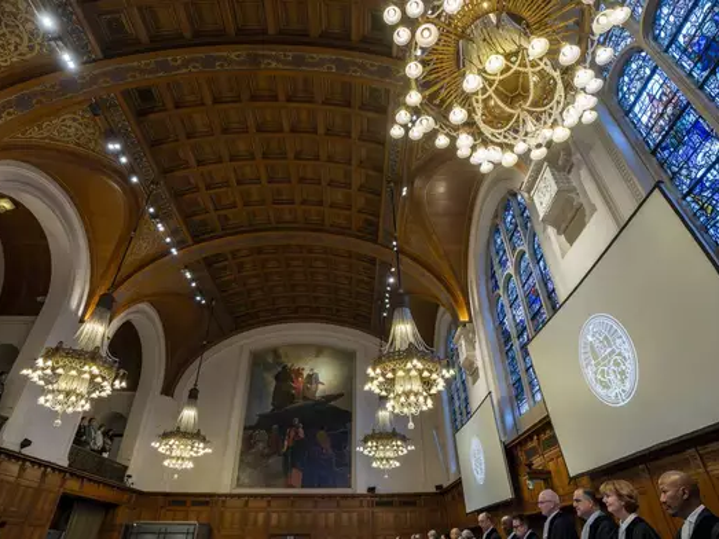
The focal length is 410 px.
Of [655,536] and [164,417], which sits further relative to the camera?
[164,417]

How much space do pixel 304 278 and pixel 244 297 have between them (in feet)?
8.73

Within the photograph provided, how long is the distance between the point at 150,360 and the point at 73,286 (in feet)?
20.3

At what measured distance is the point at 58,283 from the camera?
10.6 meters

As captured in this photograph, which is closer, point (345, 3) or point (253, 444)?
point (345, 3)

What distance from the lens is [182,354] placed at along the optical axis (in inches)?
668

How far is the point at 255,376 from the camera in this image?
1788 centimetres

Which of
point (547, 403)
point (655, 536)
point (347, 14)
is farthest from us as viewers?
point (347, 14)

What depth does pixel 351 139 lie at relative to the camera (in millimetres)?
9938

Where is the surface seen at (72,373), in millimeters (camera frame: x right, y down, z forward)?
(-5236, 1892, 7586)

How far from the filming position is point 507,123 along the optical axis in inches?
157

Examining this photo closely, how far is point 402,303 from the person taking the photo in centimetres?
837

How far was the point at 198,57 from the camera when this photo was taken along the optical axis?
7793mm

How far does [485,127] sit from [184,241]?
10881mm

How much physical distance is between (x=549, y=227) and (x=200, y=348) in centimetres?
1509

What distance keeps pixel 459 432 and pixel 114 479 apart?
11.1 metres

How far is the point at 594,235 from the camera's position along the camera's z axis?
17.8ft

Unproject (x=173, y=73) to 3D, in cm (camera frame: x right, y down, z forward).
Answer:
(-351, -371, 787)

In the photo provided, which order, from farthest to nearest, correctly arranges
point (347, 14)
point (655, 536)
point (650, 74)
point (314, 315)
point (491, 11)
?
point (314, 315)
point (347, 14)
point (650, 74)
point (491, 11)
point (655, 536)

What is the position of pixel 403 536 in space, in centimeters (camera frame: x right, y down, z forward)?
(153, 928, 1439)

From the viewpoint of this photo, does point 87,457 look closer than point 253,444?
Yes

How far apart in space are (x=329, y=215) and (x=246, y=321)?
26.1 ft

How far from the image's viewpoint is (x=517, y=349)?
851 cm
